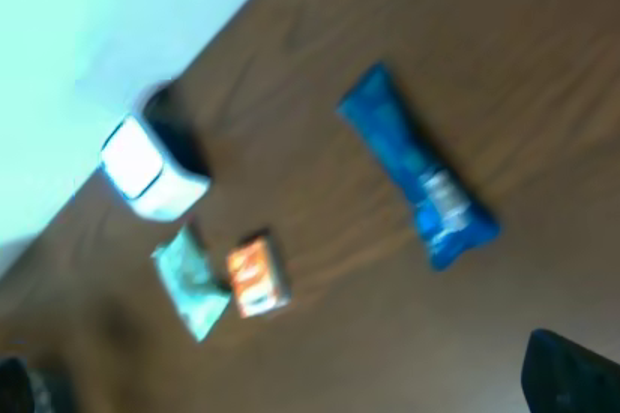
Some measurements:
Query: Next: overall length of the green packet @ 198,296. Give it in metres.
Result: I'd guess 0.113m.
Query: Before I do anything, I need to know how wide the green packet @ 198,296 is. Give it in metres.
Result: About 0.057m, judging by the image.
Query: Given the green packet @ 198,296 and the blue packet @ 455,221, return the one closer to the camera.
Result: The blue packet is closer to the camera.
